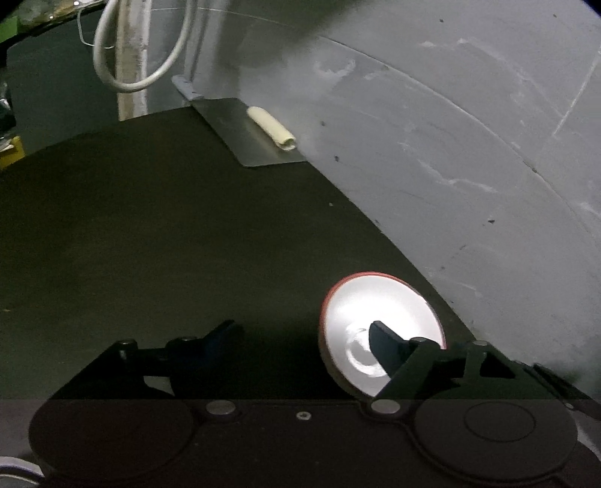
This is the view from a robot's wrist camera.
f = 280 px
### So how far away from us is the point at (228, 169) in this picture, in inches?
~10.4 inches

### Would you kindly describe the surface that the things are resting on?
They are resting on a dark, plain surface beside a scuffed grey wall.

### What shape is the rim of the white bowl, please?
It is round.

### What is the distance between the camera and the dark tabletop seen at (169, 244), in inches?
~7.7 inches

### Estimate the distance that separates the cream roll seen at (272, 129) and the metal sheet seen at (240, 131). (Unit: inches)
~1.5 inches

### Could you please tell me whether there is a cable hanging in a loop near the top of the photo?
Yes, there is.

